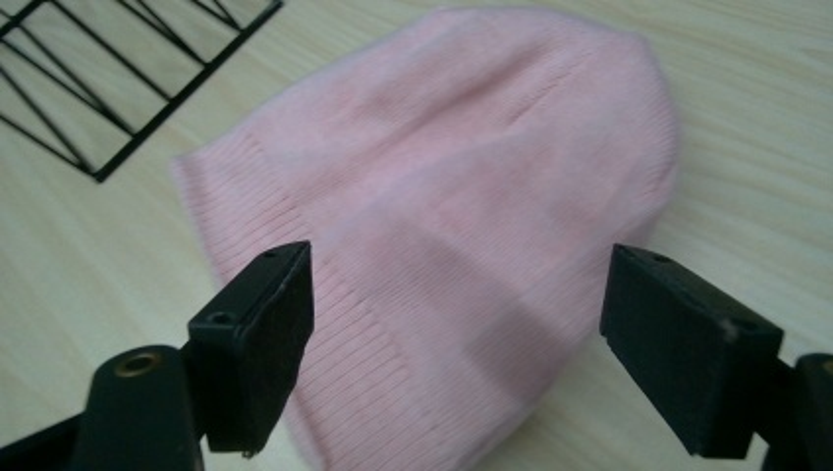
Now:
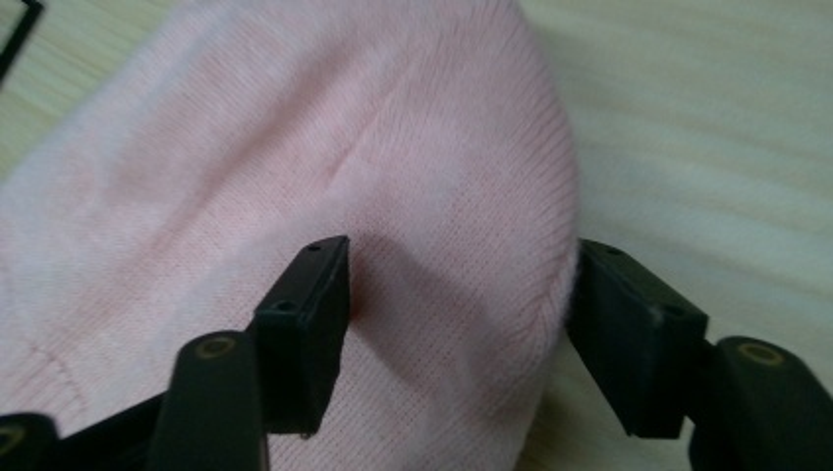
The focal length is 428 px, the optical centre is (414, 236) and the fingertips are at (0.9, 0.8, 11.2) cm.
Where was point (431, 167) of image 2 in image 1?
[584, 121]
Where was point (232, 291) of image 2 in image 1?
[419, 189]
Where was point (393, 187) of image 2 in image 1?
[555, 131]
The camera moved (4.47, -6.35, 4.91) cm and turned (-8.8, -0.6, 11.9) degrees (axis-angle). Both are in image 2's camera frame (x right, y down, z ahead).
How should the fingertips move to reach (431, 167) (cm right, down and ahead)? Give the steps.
In image 1: (584, 121)
Lens distortion: small
Corrected for the turn = (584, 121) rotated by (8.8, 0.6, -11.9) degrees = (564, 10)
Parallax in y = 10 - 167 = -157 px
Pixels from centre = 10 - 236 = -226 px
Depth = (focal length · move down - pixels from centre · move ahead) / parallax = (428 · (-6.35) - (-226) · 4.91) / (-157) = (-2717.8 - (-1109.66)) / (-157) = -1608.14 / (-157) = 10.2 cm
Right of the camera = (x - centre x) · depth / focal length = (431 - 414) · 10.2 / 428 = 0.4 cm
Down from the camera = (y - centre y) · depth / focal length = (167 - 236) · 10.2 / 428 = -1.6 cm
From the fingertips = (right, down, depth) - fingertips = (0.4, -1.6, 10.2) - (0.9, 0.8, 11.2) = (-0.5, -2.4, -1.0) cm
If I closed now, would that point be between the fingertips? no
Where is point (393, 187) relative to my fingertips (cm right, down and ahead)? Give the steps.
In image 1: (555, 131)
Lens distortion: small
Corrected for the turn = (555, 131) rotated by (8.8, 0.6, -11.9) degrees = (535, 28)
Parallax in y = 28 - 187 = -159 px
Pixels from centre = 28 - 236 = -208 px
Depth = (focal length · move down - pixels from centre · move ahead) / parallax = (428 · (-6.35) - (-208) · 4.91) / (-159) = (-2717.8 - (-1021.28)) / (-159) = -1696.52 / (-159) = 10.7 cm
Right of the camera = (x - centre x) · depth / focal length = (393 - 414) · 10.7 / 428 = -0.5 cm
Down from the camera = (y - centre y) · depth / focal length = (187 - 236) · 10.7 / 428 = -1.2 cm
From the fingertips = (right, down, depth) - fingertips = (-0.5, -1.2, 10.7) - (0.9, 0.8, 11.2) = (-1.4, -2.0, -0.5) cm
If I closed now, would that point be between the fingertips? no
